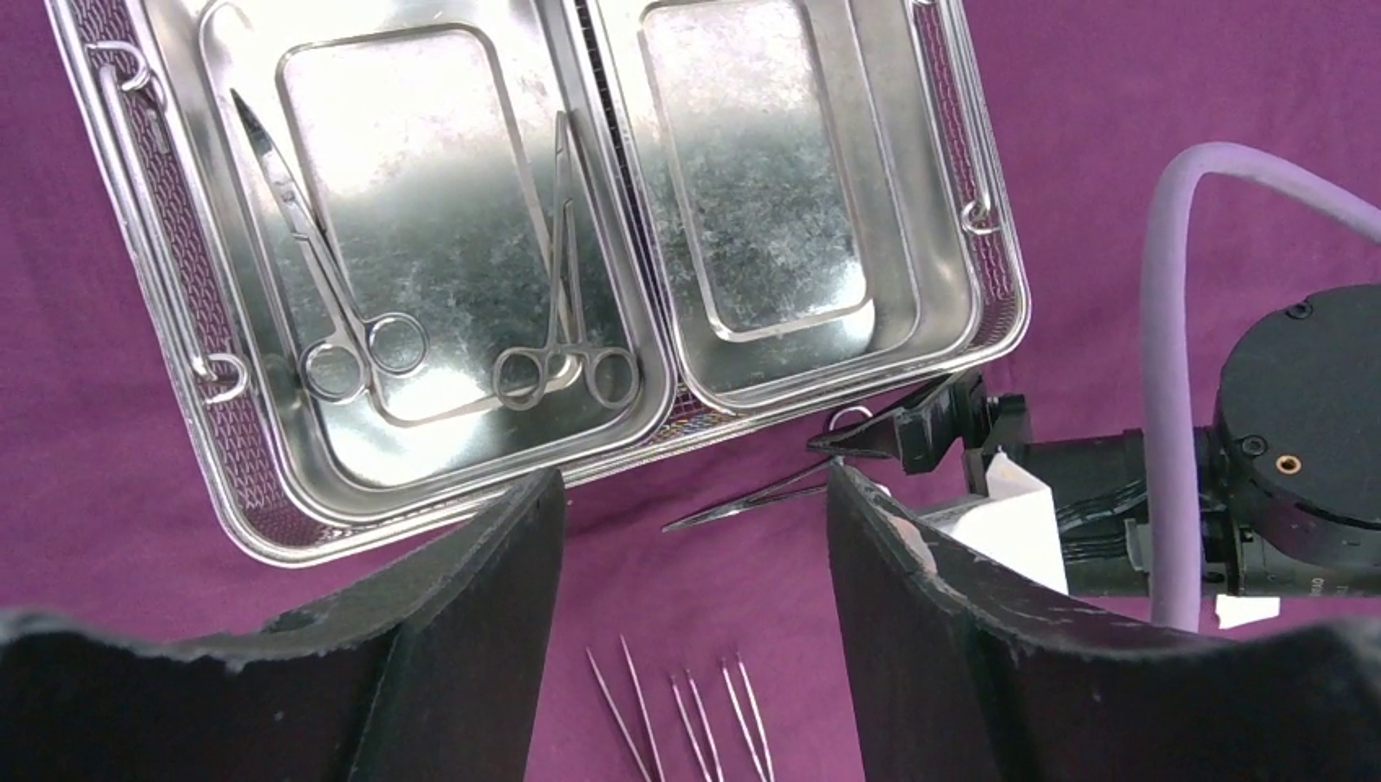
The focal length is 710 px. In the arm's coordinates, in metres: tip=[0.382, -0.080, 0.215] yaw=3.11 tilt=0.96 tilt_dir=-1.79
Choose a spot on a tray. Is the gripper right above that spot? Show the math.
Tray: pixel (337, 479)
Where the gripper would land: (610, 458)
Offset right in the picture ≈ -0.109 m
Offset up in the picture ≈ -0.008 m
Picture right, in the arm's axes = (cos(yaw), sin(yaw)) = (cos(3.11), sin(3.11)) = (-1.000, 0.032)
Picture up, in the arm's axes = (-sin(yaw), cos(yaw)) = (-0.032, -1.000)
Move = offset right × picture right + offset up × picture up = -0.109 × (-1.000, 0.032) + (-0.008) × (-0.032, -1.000) = (0.109, 0.005) m
Target = tip + move = (0.382, -0.080) + (0.109, 0.005) = (0.491, -0.075) m
Distance to move = √(0.109² + 0.005²) = 0.109 m
Lined up (within 0.02 m)? 0.109 ≥ 0.02, so no
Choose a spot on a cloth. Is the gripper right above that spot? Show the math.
Cloth: pixel (1119, 80)
Where the gripper would land: (610, 458)
Offset right in the picture ≈ 0.324 m
Offset up in the picture ≈ 0.223 m
Picture right, in the arm's axes = (cos(yaw), sin(yaw)) = (cos(3.11), sin(3.11)) = (-1.000, 0.032)
Picture up, in the arm's axes = (-sin(yaw), cos(yaw)) = (-0.032, -1.000)
Move = offset right × picture right + offset up × picture up = 0.324 × (-1.000, 0.032) + 0.223 × (-0.032, -1.000) = (-0.331, -0.213) m
Target = tip + move = (0.382, -0.080) + (-0.331, -0.213) = (0.051, -0.293) m
Distance to move = √((-0.331)² + (-0.213)²) = 0.394 m
Lined up (within 0.02 m)? 0.394 ≥ 0.02, so no
